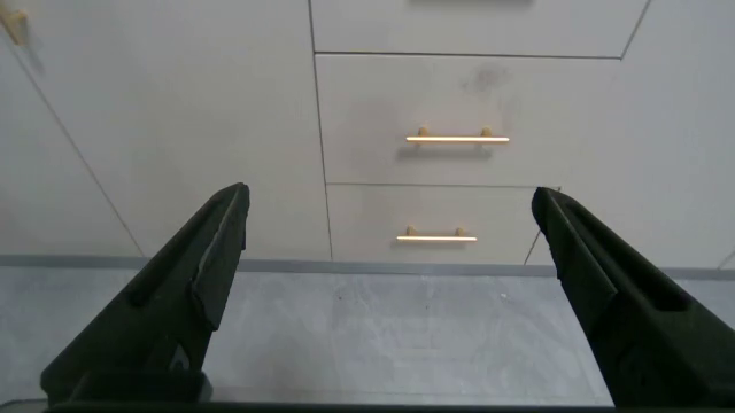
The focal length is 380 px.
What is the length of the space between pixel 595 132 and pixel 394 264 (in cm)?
46.9

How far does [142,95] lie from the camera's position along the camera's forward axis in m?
0.540

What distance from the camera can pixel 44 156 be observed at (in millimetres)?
624

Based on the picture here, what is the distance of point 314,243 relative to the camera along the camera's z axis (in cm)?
76.4

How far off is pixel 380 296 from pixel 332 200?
27.5cm

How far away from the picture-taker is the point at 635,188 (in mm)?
650

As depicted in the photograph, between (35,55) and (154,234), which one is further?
(154,234)

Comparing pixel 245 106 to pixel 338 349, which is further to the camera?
pixel 338 349

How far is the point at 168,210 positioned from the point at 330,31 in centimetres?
46.2

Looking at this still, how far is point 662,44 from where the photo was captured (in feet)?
1.571

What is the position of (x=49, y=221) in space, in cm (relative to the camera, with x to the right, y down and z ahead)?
(-62.6, 3.6, 74.0)

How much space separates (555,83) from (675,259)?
570mm

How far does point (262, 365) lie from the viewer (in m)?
0.733

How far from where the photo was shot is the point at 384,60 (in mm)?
498

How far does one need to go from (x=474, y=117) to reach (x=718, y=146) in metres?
0.399

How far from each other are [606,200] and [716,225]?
0.857 ft

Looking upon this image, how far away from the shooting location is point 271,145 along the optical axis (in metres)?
0.597

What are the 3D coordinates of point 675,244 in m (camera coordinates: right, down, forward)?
(0.637, 0.084, 0.763)

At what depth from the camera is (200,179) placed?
2.134 ft

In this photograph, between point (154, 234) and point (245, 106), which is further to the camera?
point (154, 234)

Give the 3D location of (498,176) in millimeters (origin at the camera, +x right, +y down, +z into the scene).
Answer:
(225, -48, 632)
